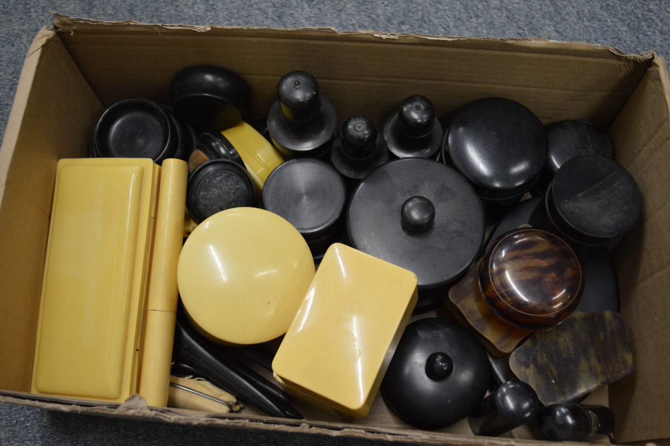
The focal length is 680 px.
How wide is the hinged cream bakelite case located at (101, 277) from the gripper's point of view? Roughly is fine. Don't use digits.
Nine centimetres.

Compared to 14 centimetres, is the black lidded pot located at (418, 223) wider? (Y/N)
N.

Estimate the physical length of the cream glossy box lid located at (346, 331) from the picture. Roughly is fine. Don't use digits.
Ten centimetres.

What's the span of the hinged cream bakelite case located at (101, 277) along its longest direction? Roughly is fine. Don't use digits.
Seventeen centimetres.

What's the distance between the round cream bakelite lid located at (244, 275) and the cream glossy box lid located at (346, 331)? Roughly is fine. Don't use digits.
Eight centimetres.

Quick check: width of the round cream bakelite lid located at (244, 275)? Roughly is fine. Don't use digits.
Ten centimetres.

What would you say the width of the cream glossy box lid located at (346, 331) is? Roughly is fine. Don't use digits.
Seven centimetres.

